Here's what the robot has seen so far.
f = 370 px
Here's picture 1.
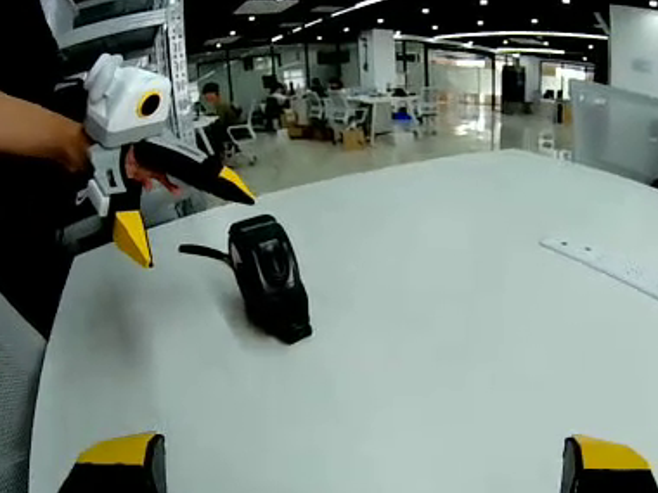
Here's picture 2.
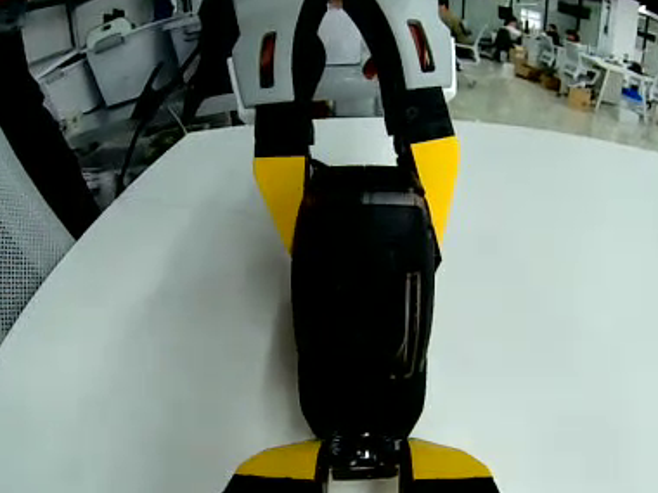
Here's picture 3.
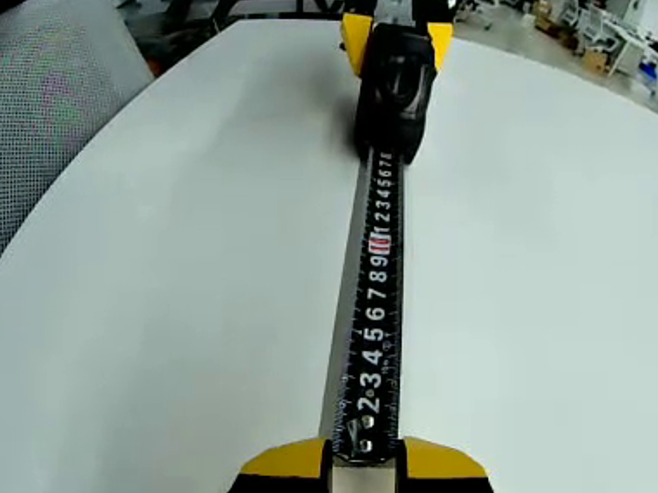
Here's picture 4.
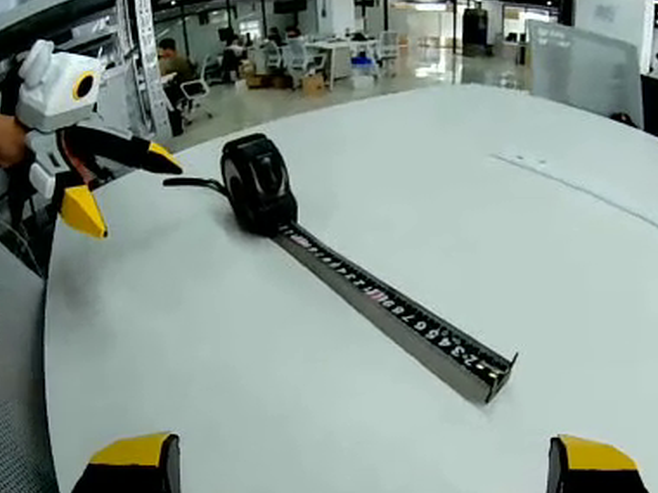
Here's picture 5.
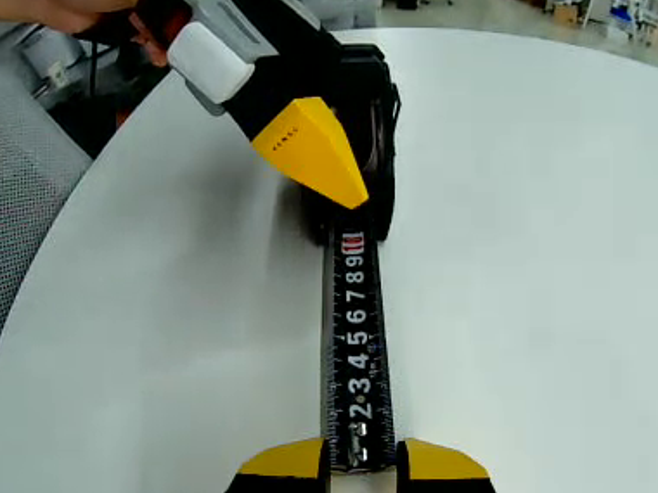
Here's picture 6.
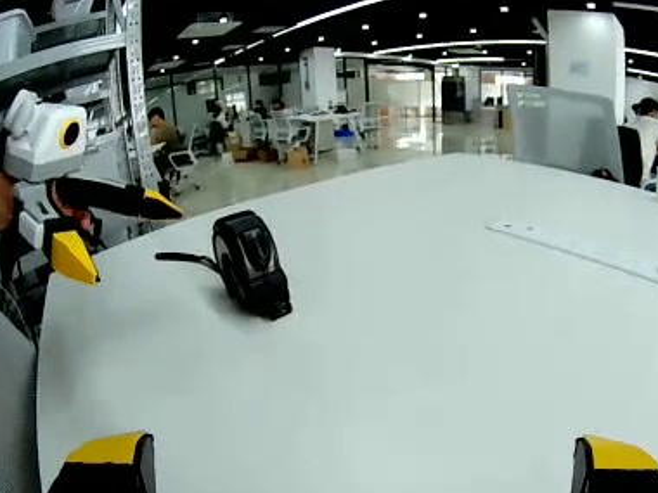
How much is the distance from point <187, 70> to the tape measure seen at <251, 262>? Roughly 634 cm.
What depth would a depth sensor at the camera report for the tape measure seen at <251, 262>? Roughly 32 cm.
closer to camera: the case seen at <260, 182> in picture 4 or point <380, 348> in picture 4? Point <380, 348> in picture 4.
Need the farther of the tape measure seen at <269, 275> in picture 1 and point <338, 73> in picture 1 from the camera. Point <338, 73> in picture 1.
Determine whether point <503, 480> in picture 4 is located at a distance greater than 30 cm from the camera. No.
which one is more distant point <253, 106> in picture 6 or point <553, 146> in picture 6 Point <253, 106> in picture 6.
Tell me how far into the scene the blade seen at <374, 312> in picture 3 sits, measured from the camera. Roughly 15 cm.
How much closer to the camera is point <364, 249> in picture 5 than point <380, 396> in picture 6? 6 cm.
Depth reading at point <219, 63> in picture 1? Roughly 510 cm.
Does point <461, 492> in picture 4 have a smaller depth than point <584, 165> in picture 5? Yes.
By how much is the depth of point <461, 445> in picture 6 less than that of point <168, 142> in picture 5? 12 cm.
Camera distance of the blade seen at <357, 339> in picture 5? Roughly 13 cm.
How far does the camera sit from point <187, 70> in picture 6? Roughly 539 cm.
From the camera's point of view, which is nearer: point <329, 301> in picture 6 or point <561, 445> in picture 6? Point <561, 445> in picture 6.
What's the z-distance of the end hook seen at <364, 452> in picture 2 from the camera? Roughly 11 cm.
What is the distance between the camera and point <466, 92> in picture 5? Roughly 29 cm.
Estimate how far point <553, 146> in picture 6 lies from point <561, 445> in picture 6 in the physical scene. Roughly 116 cm.
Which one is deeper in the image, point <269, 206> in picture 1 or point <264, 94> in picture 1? Point <264, 94> in picture 1.
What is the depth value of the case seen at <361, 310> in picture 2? Roughly 10 cm.
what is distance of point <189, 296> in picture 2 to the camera Roughly 21 cm.
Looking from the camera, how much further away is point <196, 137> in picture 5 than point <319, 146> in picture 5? Roughly 15 cm.
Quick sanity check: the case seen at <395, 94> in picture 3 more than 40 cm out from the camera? No.
